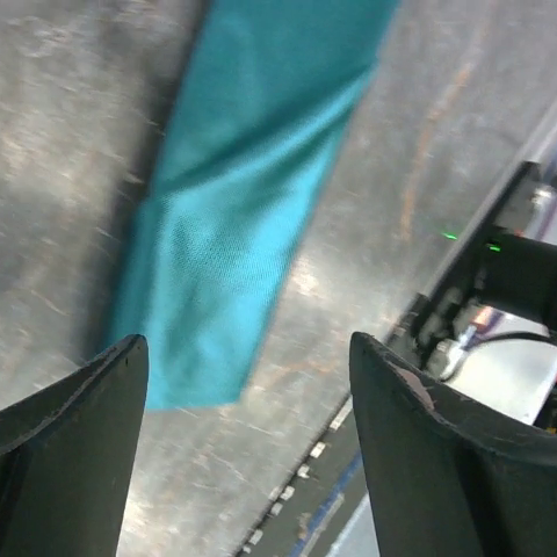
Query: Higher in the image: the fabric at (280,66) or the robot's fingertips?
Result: the fabric at (280,66)
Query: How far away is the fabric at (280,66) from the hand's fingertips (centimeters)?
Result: approximately 11.2 cm
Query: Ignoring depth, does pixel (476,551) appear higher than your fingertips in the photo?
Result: no
